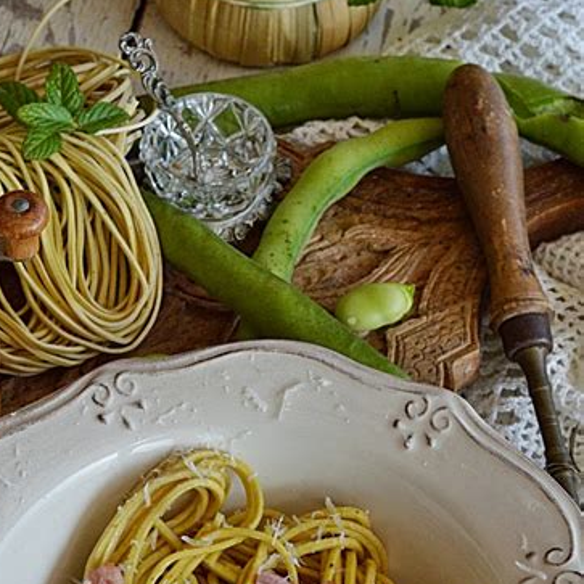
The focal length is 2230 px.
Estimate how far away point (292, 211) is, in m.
0.898
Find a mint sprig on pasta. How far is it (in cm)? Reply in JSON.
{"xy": [55, 111], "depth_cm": 86.7}
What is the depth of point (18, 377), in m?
0.882
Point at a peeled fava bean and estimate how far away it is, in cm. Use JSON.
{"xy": [375, 304], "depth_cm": 87.6}
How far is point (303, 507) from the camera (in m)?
0.829
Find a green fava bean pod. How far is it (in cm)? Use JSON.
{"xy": [337, 185], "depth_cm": 91.0}
